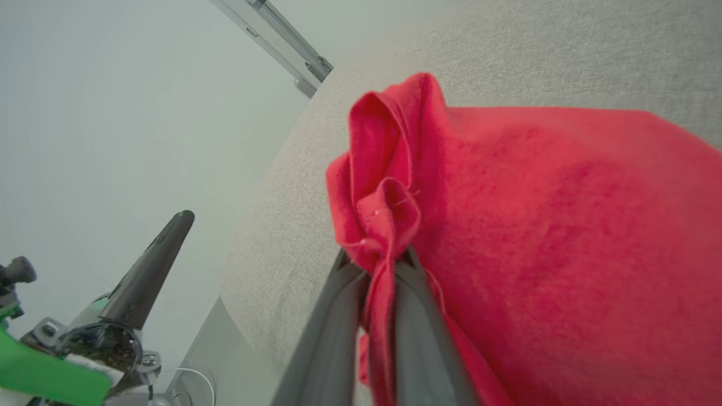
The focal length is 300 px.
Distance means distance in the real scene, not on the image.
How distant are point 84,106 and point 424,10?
846 mm

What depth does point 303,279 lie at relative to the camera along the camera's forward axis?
0.963ft

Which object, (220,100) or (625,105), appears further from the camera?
(220,100)

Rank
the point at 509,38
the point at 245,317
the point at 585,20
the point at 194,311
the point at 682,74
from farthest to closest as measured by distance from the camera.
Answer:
1. the point at 194,311
2. the point at 245,317
3. the point at 509,38
4. the point at 585,20
5. the point at 682,74

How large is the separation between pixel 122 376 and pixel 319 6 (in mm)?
991

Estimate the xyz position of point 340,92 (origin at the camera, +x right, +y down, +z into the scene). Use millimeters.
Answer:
(-31, -173, 458)

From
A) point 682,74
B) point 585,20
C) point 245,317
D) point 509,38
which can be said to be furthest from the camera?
point 245,317

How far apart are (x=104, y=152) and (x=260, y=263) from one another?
671 mm

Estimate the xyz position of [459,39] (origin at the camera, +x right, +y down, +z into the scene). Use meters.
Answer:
(0.110, -0.183, 0.323)

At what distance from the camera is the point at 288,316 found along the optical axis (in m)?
0.286

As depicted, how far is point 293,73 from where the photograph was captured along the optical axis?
1086 millimetres

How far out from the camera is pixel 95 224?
758mm

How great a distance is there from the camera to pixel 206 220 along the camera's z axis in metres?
0.925

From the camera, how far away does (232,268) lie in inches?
16.07

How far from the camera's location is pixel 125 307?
0.614 feet

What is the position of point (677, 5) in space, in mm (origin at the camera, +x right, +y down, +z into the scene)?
(213, -133, 179)

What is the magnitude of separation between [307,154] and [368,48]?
0.227 m

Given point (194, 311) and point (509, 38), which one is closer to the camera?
point (509, 38)

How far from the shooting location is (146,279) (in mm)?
198

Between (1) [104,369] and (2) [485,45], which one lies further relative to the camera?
(2) [485,45]

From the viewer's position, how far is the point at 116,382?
0.175m

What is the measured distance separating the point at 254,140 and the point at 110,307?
953 millimetres

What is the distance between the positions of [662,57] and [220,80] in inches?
39.56
